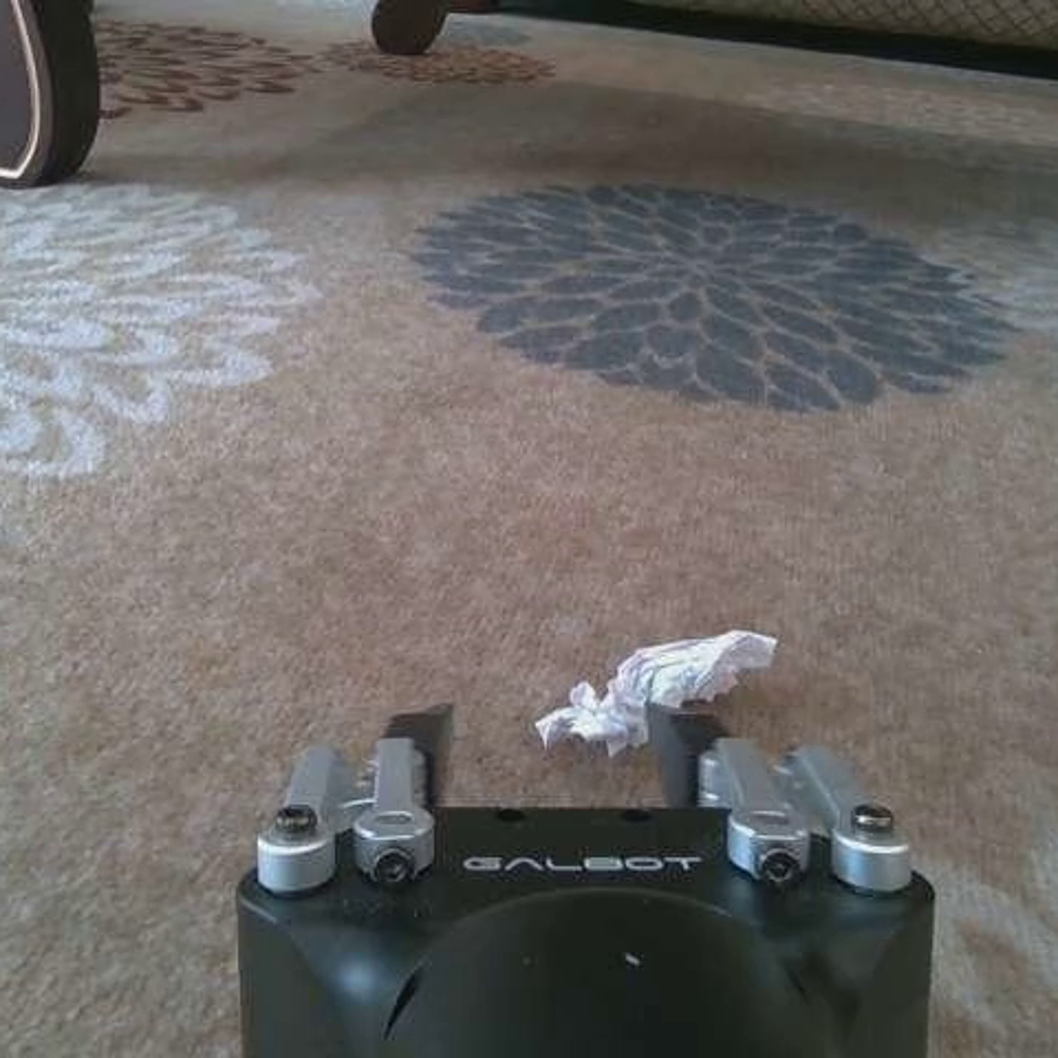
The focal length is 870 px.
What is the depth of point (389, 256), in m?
0.54
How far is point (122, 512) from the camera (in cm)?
32.1
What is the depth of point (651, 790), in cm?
23.8
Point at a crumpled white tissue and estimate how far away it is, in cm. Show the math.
Pixel: (657, 682)
Opposite edges: (566, 740), (751, 633)
Size in the image = √((751 - 566)² + (740 - 633)²) = 214 px
Physical size ≈ 6.4 cm
Distance = focal length × physical size / size in the image = 870 × 6.4 / 214 = 26.0 cm
